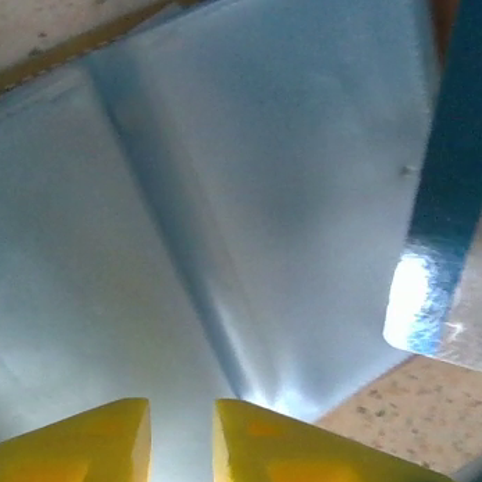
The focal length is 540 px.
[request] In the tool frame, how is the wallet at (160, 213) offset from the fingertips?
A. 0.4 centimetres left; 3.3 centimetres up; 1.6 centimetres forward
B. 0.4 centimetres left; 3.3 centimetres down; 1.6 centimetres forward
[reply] A
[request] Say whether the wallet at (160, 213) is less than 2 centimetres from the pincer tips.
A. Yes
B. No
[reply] B
